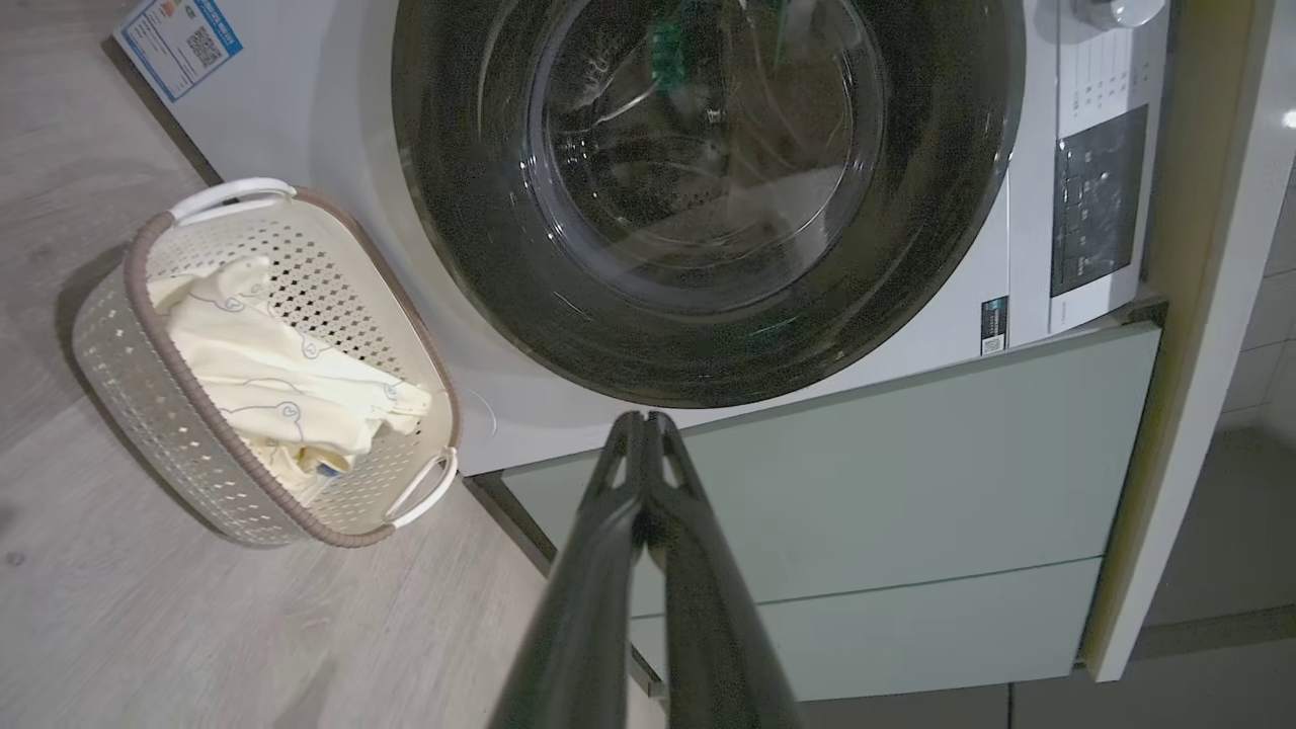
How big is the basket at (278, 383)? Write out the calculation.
Actual span ≈ 28.5 cm
Opposite edges: (164, 213), (382, 539)
Span in the image = √((382 − 164)² + (539 − 213)²) = 392 px
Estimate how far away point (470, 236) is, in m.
0.453
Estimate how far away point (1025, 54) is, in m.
0.332
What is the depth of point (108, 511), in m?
0.355
